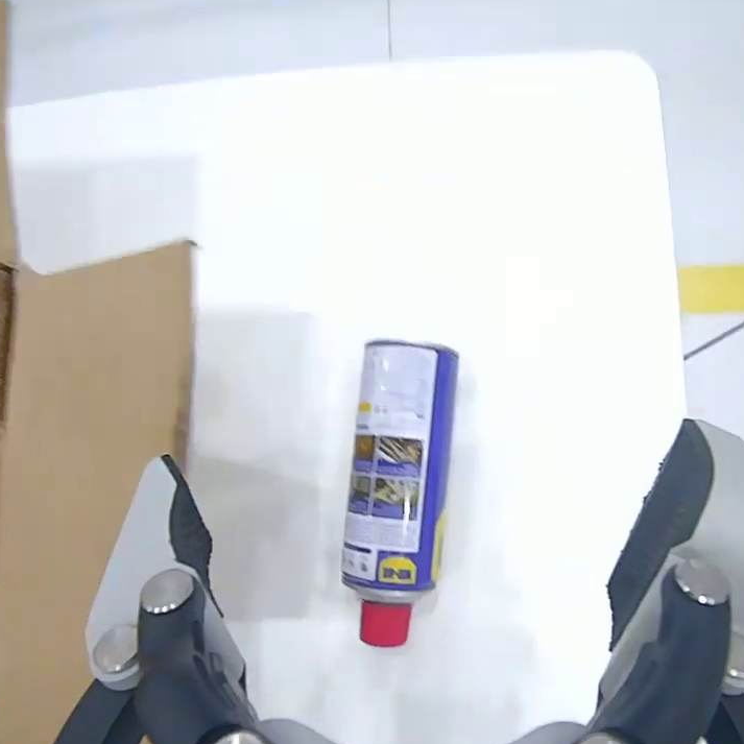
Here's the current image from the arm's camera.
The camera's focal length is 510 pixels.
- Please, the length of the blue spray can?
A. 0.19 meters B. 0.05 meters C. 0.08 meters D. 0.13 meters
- A
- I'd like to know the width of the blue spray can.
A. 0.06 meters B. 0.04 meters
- A
